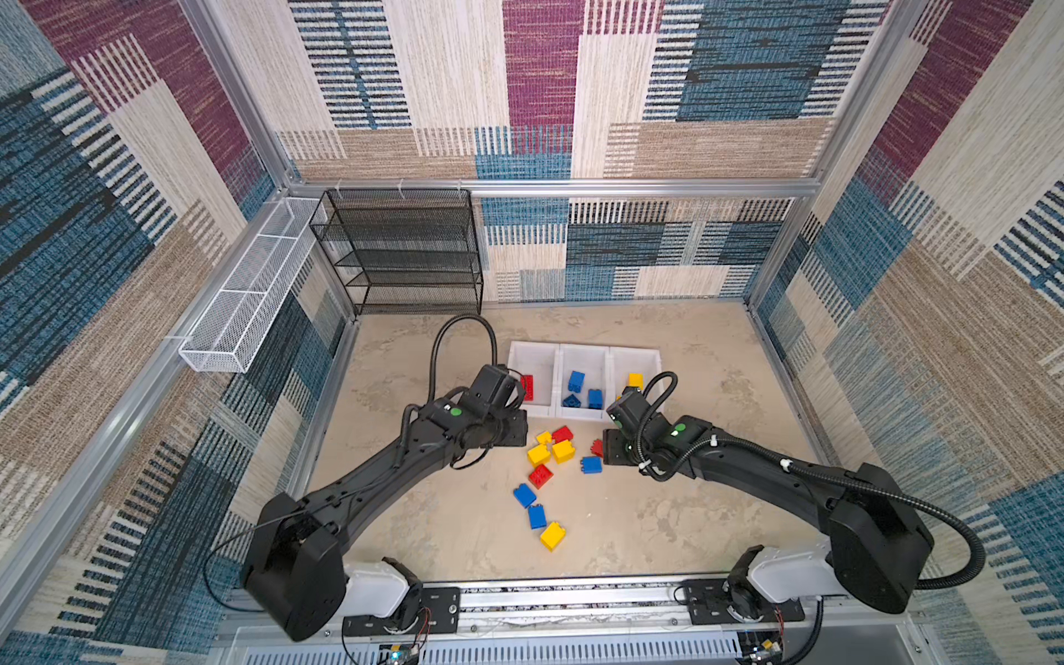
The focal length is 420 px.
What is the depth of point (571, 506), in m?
0.860
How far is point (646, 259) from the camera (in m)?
1.163
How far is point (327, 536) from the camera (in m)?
0.414
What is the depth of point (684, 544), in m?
0.819
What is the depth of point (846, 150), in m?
0.887
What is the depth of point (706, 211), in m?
1.046
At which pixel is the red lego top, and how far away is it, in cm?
(563, 434), 95.2 cm
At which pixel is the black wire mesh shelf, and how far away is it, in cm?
(390, 251), 111.3 cm
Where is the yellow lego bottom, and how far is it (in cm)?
(553, 535), 81.0 cm
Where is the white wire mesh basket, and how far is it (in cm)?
(229, 337), 71.2 cm
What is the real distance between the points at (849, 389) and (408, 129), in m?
1.076
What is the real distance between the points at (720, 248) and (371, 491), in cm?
103.8
